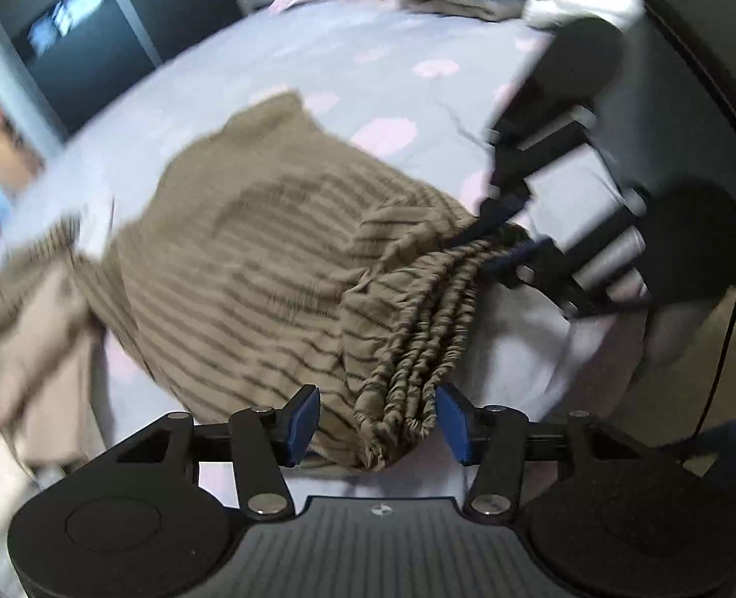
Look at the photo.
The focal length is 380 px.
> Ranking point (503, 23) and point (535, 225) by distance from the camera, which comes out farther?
point (503, 23)
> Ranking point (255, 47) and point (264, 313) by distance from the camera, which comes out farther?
point (255, 47)
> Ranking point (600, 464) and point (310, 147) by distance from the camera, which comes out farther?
point (310, 147)
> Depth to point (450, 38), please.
51.2 cm
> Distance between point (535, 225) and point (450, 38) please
45.2 cm
